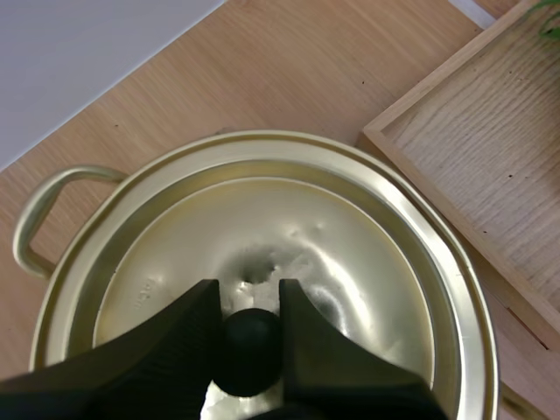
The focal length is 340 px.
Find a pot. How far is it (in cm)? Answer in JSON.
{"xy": [248, 209], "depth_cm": 14.4}
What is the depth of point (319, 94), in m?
0.231
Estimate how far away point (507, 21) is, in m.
0.207
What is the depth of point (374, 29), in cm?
23.9
